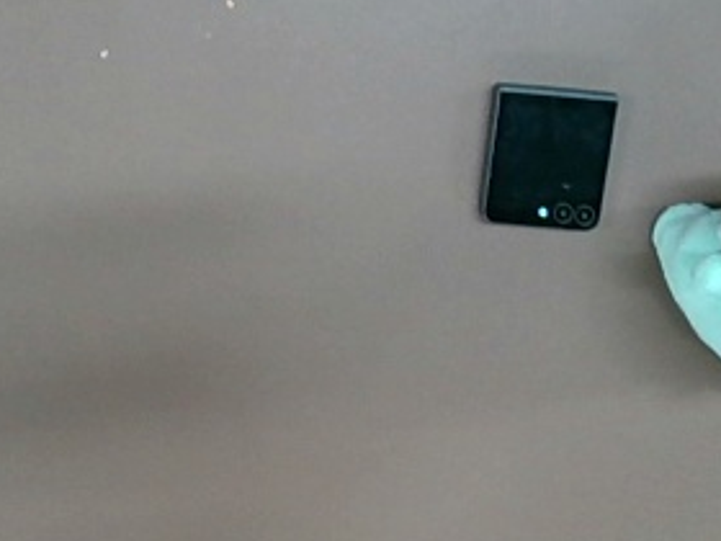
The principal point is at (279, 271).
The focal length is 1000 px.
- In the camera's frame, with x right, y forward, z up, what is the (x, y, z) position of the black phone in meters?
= (0.161, 0.592, 0.083)
